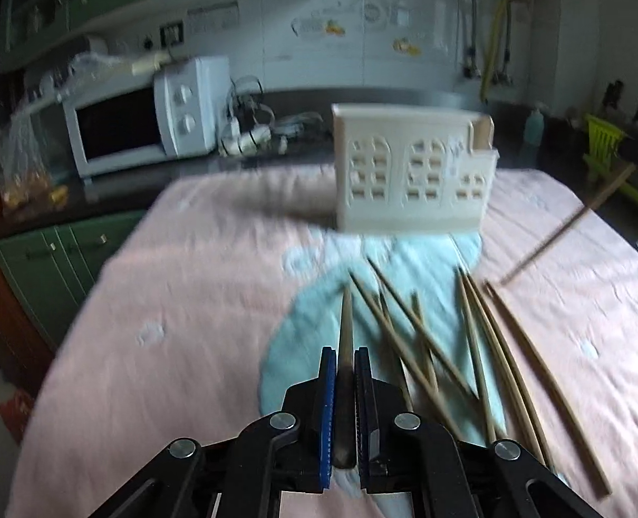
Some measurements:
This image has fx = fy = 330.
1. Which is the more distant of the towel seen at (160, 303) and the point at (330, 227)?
the point at (330, 227)
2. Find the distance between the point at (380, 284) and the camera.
~30.8 cm
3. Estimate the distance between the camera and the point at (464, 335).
~24.8 cm
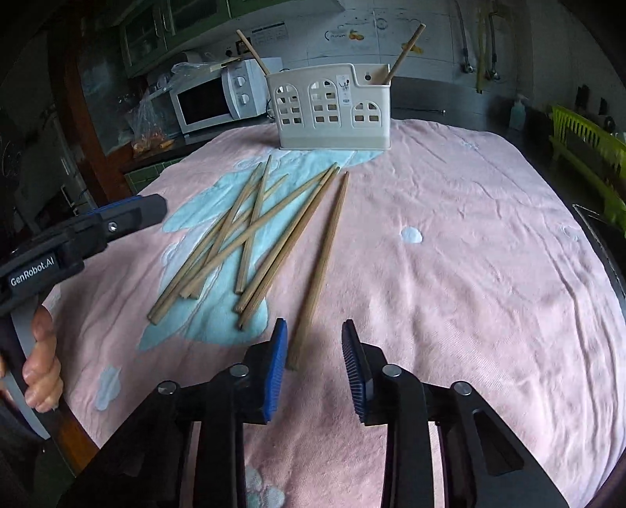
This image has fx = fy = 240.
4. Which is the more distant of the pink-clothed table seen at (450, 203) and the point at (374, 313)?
the pink-clothed table seen at (450, 203)
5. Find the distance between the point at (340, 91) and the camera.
~28.3 cm
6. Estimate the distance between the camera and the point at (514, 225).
~18.4 cm
